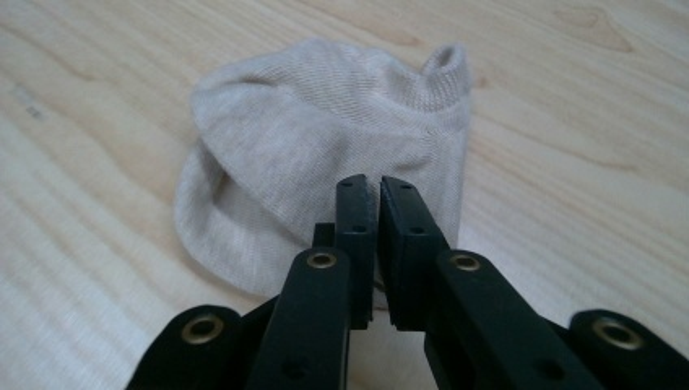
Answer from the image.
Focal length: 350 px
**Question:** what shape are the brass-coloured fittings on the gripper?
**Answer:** Round, like small rings

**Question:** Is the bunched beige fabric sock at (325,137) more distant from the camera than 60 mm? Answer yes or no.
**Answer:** Yes.

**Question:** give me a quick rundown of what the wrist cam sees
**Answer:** A folded, light beige knit fabric item that looks like a sock lies on a pale wood-grain surface. Black gripper fingers come in from the bottom of the frame, with their tips close together in front of the fabric.

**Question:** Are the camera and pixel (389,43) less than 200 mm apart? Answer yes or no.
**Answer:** Yes.

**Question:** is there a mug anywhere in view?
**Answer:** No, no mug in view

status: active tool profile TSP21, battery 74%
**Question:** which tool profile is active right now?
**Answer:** The active tool profile is TSP21.

